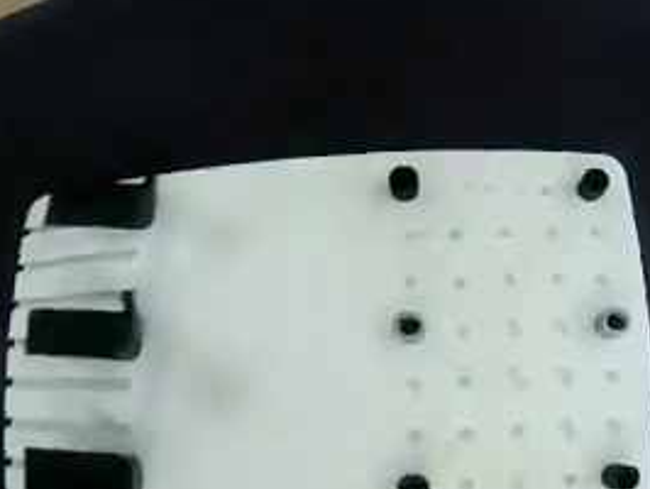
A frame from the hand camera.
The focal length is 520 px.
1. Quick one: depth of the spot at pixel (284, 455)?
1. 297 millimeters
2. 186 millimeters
2. 186 millimeters
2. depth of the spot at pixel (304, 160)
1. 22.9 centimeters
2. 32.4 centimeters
1. 22.9 centimeters
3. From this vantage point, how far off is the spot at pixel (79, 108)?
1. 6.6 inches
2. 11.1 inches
2. 11.1 inches
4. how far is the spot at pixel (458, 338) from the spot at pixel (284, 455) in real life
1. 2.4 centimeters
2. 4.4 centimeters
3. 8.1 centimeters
3. 8.1 centimeters
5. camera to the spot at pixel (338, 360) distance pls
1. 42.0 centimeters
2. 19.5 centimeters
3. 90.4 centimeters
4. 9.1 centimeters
2. 19.5 centimeters
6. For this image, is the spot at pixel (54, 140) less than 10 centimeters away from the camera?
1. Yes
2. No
2. No
